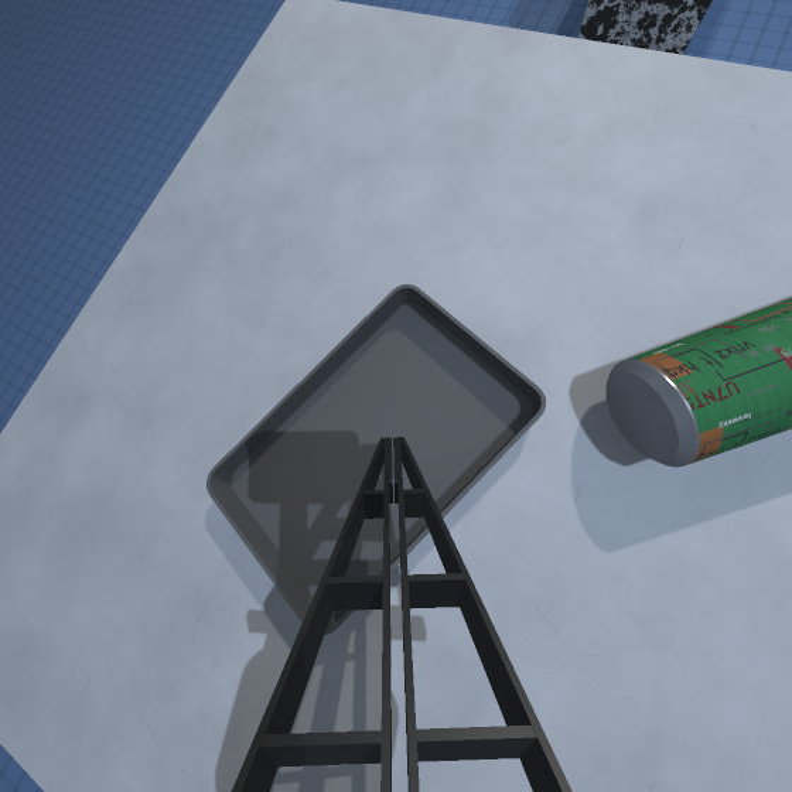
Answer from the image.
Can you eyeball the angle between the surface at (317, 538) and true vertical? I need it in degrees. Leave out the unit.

90

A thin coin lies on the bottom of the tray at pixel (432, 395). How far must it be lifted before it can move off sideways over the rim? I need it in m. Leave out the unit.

0.02

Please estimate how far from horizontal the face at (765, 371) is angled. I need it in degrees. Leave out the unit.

1

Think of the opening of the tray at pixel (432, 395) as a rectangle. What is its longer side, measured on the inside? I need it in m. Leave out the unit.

0.16

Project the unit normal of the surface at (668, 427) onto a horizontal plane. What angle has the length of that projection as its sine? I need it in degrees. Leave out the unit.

90

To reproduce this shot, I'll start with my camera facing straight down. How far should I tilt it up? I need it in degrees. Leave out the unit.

15

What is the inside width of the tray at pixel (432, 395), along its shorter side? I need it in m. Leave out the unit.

0.10

